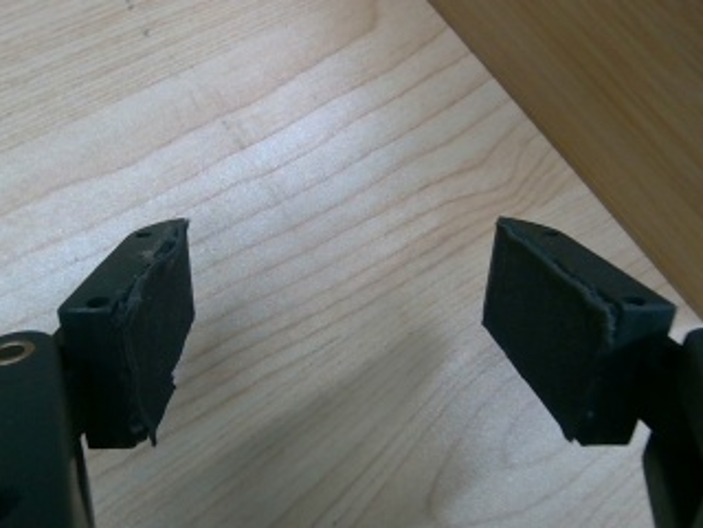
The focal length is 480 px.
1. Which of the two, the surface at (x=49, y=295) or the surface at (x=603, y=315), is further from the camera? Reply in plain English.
Between the surface at (x=49, y=295) and the surface at (x=603, y=315), the object deeper in the scene is the surface at (x=49, y=295).
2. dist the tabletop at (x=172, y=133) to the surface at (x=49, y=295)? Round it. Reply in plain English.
A straight line from the tabletop at (x=172, y=133) to the surface at (x=49, y=295) would be 2 in long.
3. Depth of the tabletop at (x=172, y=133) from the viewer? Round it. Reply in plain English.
The photo places the tabletop at (x=172, y=133) at a depth of 5 in.
